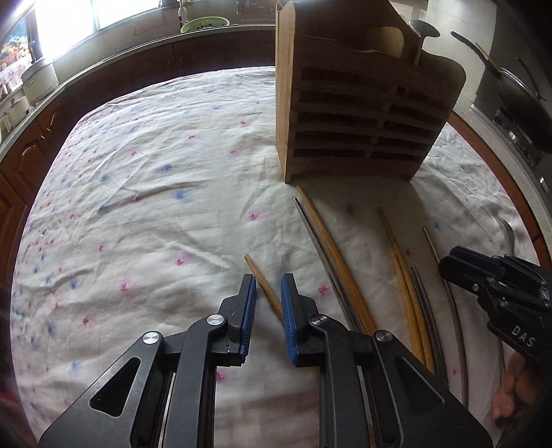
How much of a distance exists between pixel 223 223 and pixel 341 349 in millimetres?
112

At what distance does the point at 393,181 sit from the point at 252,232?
147 mm

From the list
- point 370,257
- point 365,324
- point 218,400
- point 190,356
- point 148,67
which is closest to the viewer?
point 190,356

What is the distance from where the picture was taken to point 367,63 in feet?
0.29

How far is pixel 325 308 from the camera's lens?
0.388 feet

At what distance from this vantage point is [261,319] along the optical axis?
0.11 metres

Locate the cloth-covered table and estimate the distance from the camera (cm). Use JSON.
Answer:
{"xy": [155, 172], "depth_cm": 17.7}

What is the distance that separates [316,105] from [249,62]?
1193 mm

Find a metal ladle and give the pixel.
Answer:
(422,31)

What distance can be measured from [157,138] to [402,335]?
0.29m

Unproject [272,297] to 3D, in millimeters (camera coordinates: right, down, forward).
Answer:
(4, 42, 121)

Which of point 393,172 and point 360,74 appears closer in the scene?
point 360,74

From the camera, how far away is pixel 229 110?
238 millimetres

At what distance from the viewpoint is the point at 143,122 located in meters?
0.23

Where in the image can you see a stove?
(508, 127)

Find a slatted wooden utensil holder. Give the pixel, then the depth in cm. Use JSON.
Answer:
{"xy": [345, 120], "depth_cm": 12.7}

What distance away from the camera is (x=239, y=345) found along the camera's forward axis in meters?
0.07

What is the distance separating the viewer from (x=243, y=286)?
11.0 cm

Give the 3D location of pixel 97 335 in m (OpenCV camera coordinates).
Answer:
(-0.116, 0.076, 0.097)

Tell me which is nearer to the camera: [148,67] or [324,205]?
[324,205]

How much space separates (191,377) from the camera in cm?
4.8
